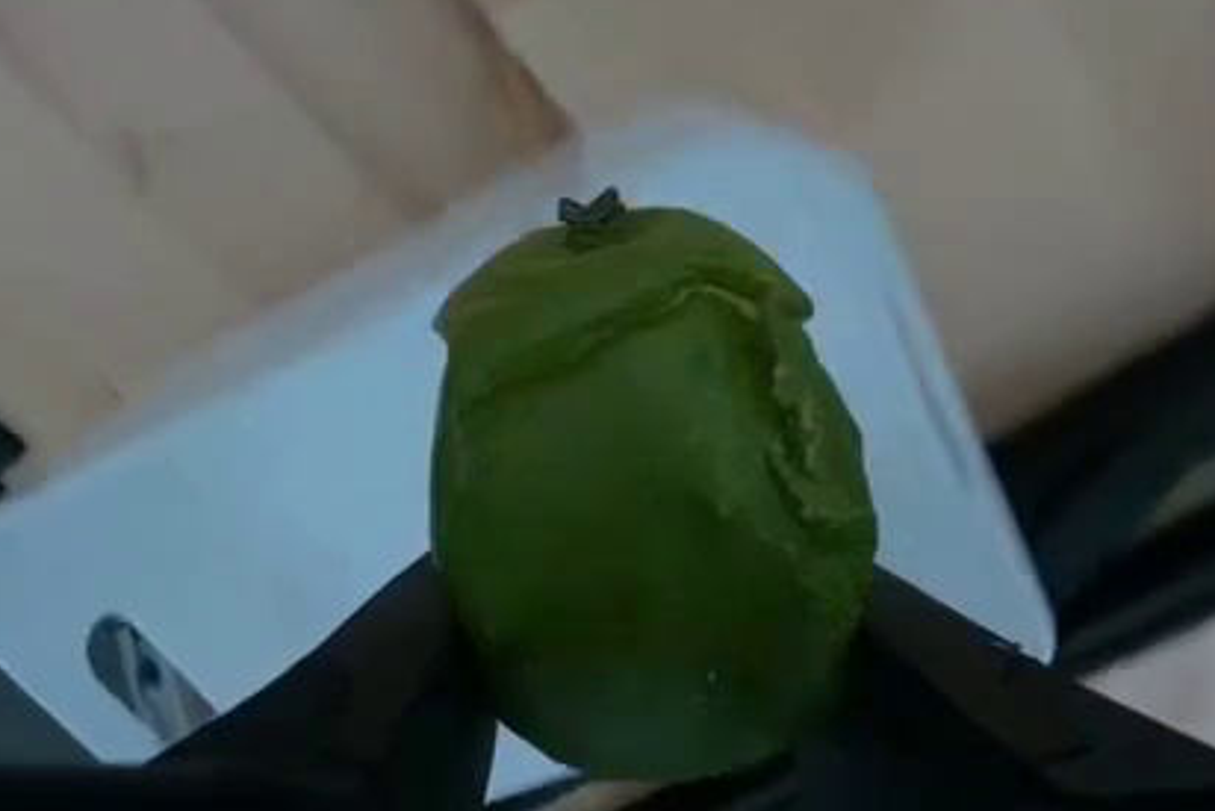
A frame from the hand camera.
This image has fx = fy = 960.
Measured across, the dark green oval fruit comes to 3.7 cm.
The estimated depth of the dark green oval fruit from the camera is 7.8 cm.
